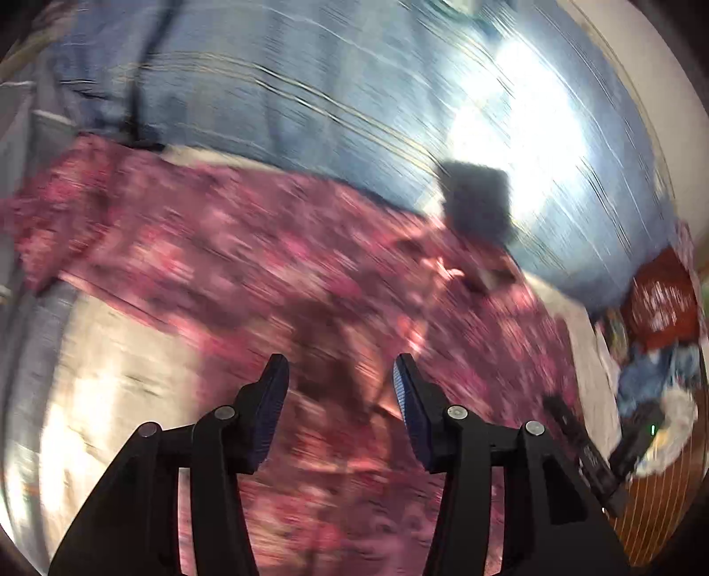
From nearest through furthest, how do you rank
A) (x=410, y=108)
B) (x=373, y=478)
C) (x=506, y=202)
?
(x=373, y=478) → (x=410, y=108) → (x=506, y=202)

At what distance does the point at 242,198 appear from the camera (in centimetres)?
21.2

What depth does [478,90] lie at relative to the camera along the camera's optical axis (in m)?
0.178

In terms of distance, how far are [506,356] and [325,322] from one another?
20.9 centimetres

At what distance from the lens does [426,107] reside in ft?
0.635

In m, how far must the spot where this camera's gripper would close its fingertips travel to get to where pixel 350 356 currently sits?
0.058

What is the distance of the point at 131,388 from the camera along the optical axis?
0.112m

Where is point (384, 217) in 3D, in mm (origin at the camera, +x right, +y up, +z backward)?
(40, 71, -259)

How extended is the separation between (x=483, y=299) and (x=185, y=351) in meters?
0.293

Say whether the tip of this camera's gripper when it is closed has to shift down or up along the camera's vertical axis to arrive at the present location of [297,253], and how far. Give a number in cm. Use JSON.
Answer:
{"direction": "up", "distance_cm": 6.4}

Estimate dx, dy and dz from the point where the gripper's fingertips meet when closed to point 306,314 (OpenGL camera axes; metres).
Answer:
(-0.025, 0.018, -0.060)

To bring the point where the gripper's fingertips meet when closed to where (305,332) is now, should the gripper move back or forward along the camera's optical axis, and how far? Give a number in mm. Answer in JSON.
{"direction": "forward", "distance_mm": 53}

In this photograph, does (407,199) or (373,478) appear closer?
(373,478)

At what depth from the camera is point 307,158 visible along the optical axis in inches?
8.85

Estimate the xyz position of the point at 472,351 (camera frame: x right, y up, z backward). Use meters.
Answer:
(0.125, -0.059, -0.240)

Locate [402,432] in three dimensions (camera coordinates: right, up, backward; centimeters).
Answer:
(4.2, -10.1, -17.3)

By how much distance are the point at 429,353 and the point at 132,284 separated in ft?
0.756

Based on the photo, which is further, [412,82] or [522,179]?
[522,179]

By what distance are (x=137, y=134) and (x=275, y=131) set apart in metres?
0.149

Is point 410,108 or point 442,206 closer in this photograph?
point 410,108

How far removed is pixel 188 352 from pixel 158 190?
5.52 inches

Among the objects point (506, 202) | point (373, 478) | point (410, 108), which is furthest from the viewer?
point (506, 202)

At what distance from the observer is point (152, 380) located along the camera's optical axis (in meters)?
0.121

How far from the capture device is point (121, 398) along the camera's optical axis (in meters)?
0.106

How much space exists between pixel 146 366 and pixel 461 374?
24.1cm

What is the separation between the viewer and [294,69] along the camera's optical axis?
0.169m

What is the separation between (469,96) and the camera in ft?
0.603
